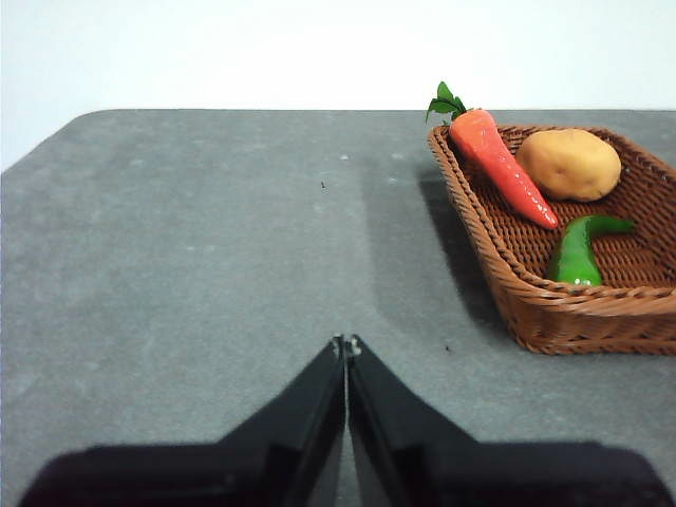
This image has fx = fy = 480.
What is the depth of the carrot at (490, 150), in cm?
45.1
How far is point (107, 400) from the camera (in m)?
0.260
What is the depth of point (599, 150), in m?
0.422
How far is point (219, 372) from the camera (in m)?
0.279
